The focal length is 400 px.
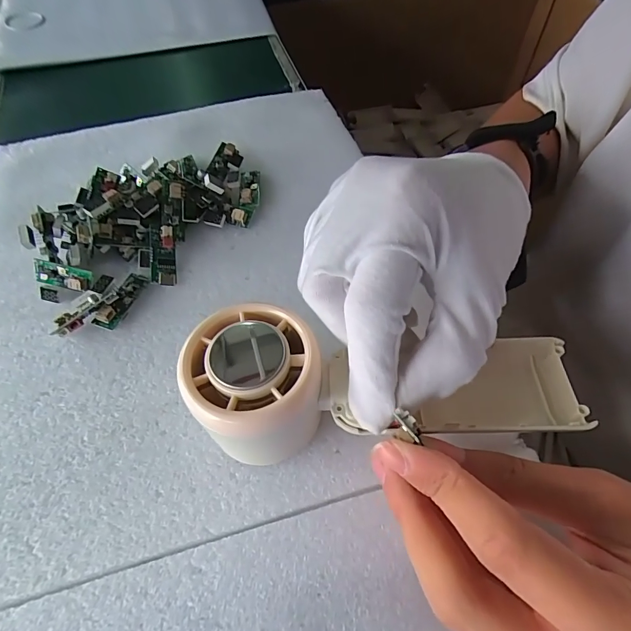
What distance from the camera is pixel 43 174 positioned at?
30.1cm

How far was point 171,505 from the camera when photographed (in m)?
0.175

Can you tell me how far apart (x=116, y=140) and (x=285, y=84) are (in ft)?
0.618

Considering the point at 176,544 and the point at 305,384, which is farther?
the point at 176,544

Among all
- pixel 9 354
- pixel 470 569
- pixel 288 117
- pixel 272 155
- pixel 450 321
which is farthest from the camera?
pixel 288 117

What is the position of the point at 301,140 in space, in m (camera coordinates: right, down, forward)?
(-0.011, -0.140, 0.317)

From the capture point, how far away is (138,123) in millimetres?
333

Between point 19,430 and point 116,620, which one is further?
point 19,430

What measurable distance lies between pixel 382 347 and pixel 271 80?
0.429 m

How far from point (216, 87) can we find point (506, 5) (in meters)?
0.721

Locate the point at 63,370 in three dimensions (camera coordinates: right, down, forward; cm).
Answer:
(-13.2, 2.9, 20.9)

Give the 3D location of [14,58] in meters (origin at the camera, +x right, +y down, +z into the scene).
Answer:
(-0.379, -0.323, 0.498)

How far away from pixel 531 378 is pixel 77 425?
217mm

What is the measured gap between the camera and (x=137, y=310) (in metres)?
0.226

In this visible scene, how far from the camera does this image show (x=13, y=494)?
17.7 centimetres

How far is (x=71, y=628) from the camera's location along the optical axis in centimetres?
15.2

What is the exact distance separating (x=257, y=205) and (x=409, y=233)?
0.158 metres

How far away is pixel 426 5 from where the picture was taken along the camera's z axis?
0.754m

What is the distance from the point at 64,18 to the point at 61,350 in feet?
1.712

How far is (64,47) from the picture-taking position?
501 mm

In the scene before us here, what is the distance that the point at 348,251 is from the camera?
0.145 metres

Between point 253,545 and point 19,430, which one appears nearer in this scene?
point 253,545

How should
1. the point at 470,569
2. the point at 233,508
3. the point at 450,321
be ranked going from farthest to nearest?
the point at 233,508 > the point at 450,321 > the point at 470,569
